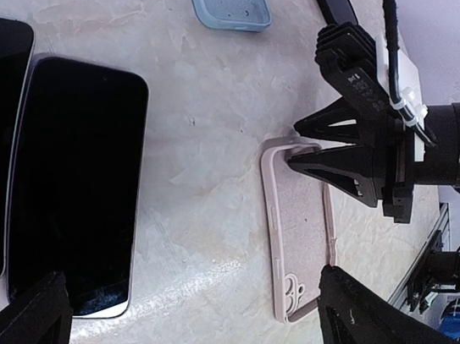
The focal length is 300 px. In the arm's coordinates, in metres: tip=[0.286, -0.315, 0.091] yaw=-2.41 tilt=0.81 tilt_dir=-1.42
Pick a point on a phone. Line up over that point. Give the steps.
Phone: pixel (80, 130)
Spot straight below the gripper: (126, 255)
Error right in the picture ≈ -0.027 m
Error up in the picture ≈ 0.069 m
Picture right, in the arm's axes = (cos(yaw), sin(yaw)) = (cos(-2.41), sin(-2.41)) = (-0.744, -0.668)
Picture up, in the arm's axes = (-sin(yaw), cos(yaw)) = (0.668, -0.744)
Move = error right × picture right + error up × picture up = -0.027 × (-0.744, -0.668) + 0.069 × (0.668, -0.744) = (0.066, -0.033) m
New position = tip + move = (0.286, -0.315) + (0.066, -0.033) = (0.352, -0.348) m
Length of the move = √(0.066² + (-0.033)²) = 0.074 m
Lined up before the move (within 0.02 m)? 0.074 ≥ 0.02, so no
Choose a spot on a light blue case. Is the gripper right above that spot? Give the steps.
Light blue case: pixel (229, 1)
Spot straight below the gripper: (126, 255)
Error right in the picture ≈ 0.084 m
Error up in the picture ≈ 0.195 m
Picture right, in the arm's axes = (cos(yaw), sin(yaw)) = (cos(-2.41), sin(-2.41)) = (-0.744, -0.668)
Picture up, in the arm's axes = (-sin(yaw), cos(yaw)) = (0.668, -0.744)
Move = error right × picture right + error up × picture up = 0.084 × (-0.744, -0.668) + 0.195 × (0.668, -0.744) = (0.068, -0.201) m
New position = tip + move = (0.286, -0.315) + (0.068, -0.201) = (0.354, -0.516) m
Length of the move = √(0.068² + (-0.201)²) = 0.212 m
Lined up (within 0.02 m)? 0.212 ≥ 0.02, so no
